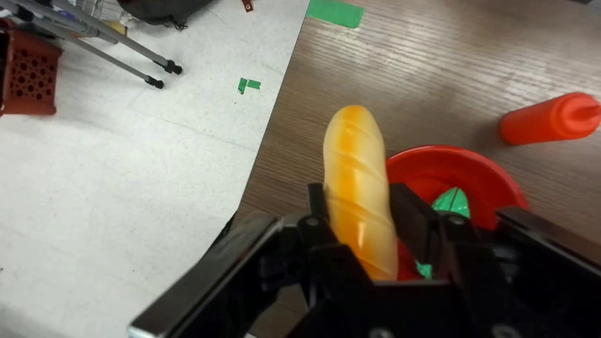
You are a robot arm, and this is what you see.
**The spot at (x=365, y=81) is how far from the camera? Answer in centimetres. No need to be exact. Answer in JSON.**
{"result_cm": 38}

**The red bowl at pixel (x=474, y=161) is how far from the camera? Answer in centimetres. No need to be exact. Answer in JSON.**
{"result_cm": 31}

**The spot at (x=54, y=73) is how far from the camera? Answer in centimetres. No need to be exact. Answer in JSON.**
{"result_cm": 128}

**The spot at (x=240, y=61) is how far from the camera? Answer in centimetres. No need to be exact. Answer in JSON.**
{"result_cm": 114}

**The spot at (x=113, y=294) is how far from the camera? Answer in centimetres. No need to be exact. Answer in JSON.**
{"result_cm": 129}

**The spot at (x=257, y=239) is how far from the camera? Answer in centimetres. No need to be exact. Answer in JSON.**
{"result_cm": 11}

